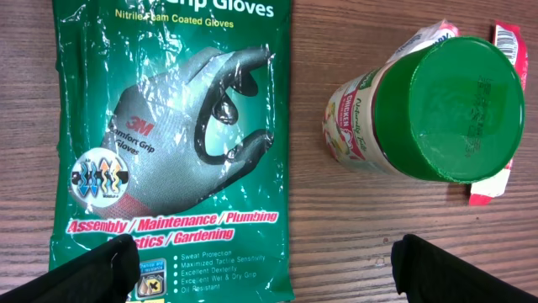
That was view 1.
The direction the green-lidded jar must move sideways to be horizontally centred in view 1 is left.
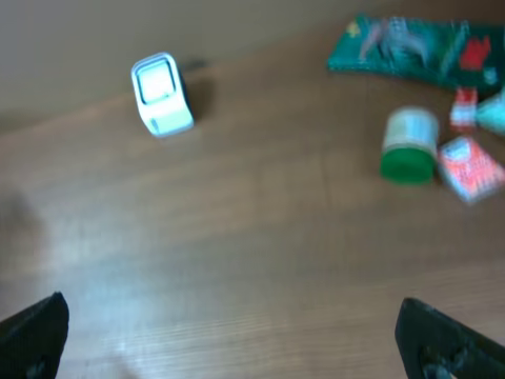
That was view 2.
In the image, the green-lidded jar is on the right.
